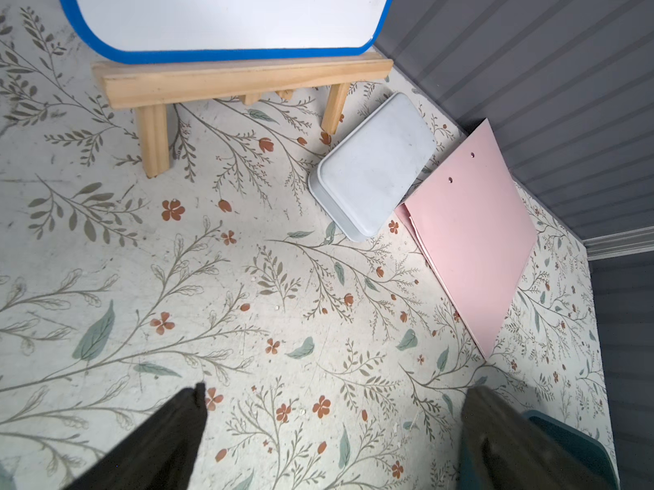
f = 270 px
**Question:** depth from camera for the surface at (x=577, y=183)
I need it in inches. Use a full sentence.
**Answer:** Along the camera's viewing axis, the surface at (x=577, y=183) is 21.8 inches out.

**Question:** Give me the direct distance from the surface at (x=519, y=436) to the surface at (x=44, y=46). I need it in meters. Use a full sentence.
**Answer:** distance from the surface at (x=519, y=436) to the surface at (x=44, y=46) is roughly 0.329 meters

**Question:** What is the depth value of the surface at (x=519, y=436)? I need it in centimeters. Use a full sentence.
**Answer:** The surface at (x=519, y=436) lies at roughly 6.8 centimeters from the camera.

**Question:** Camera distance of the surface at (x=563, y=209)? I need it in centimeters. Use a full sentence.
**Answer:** The distance between the lens and the surface at (x=563, y=209) is 62.5 centimeters.

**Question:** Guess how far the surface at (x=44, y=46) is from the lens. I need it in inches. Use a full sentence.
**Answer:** The camera is separated from the surface at (x=44, y=46) by 7.7 inches.

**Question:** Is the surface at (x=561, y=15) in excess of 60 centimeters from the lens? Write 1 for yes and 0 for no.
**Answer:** 0

